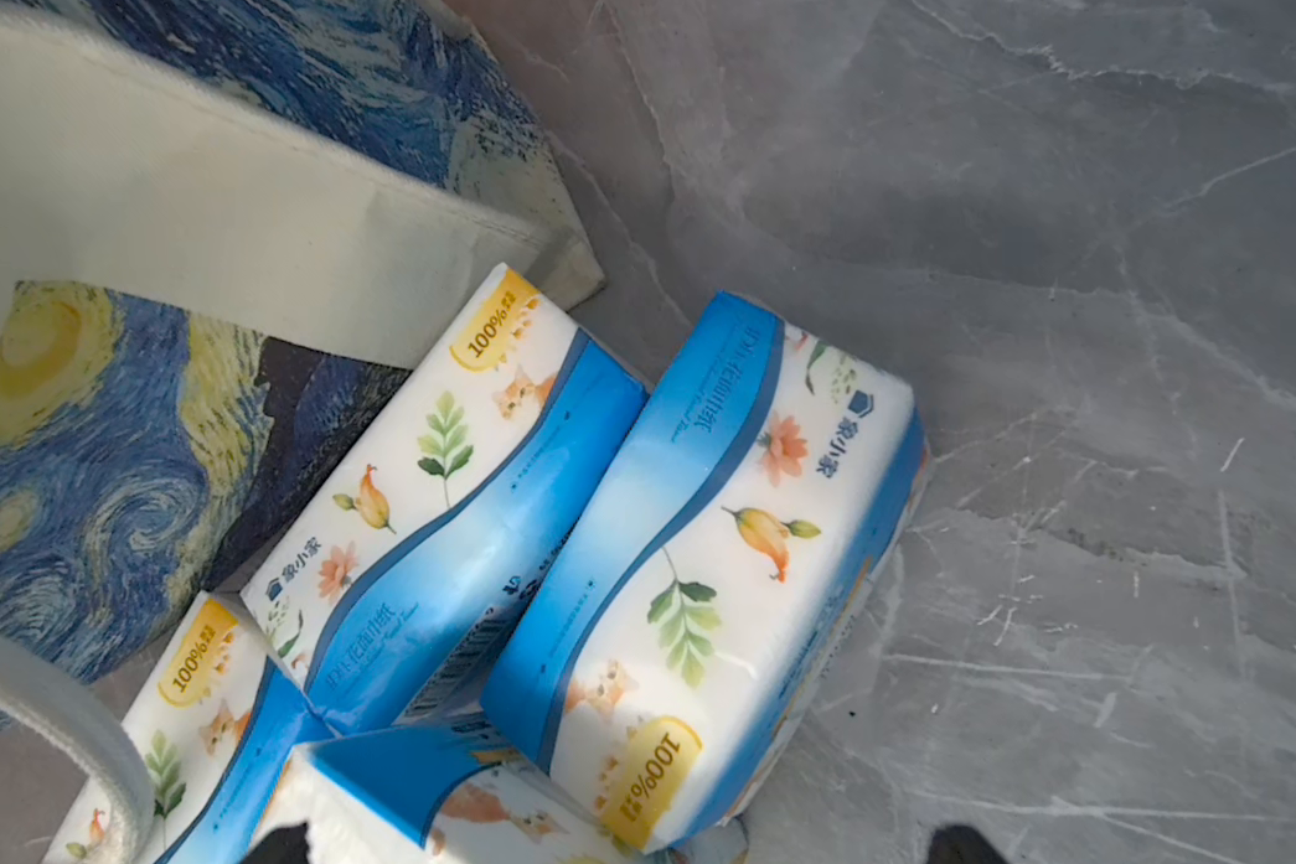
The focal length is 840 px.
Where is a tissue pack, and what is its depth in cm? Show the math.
Location: (682, 629)
Opposite edges: (582, 803), (842, 353)
Size in pixels = sqrt((842 - 582)^2 + (803 - 353)^2) = 520 px
True size ≈ 12.9 cm
Depth = focal length * true size / size in pixels = 840 * 12.9 / 520 = 20.8 cm
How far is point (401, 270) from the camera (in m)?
0.276
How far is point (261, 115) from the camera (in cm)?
21.4
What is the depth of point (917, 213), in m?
0.313
